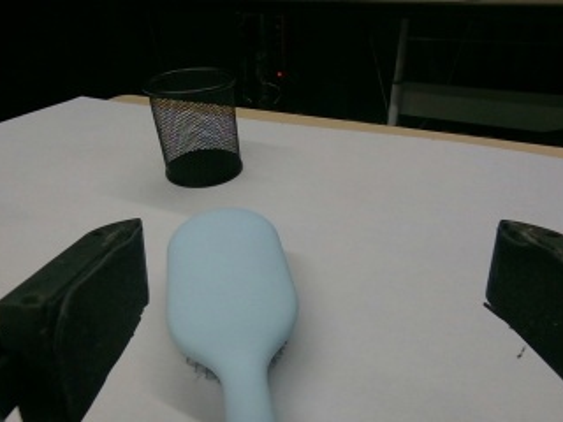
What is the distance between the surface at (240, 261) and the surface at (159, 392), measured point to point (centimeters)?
8.0
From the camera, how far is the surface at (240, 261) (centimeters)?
22.0
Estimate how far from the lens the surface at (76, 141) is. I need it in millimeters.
500
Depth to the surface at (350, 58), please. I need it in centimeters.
168.5
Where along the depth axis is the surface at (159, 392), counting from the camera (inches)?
7.8
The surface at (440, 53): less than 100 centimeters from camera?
no
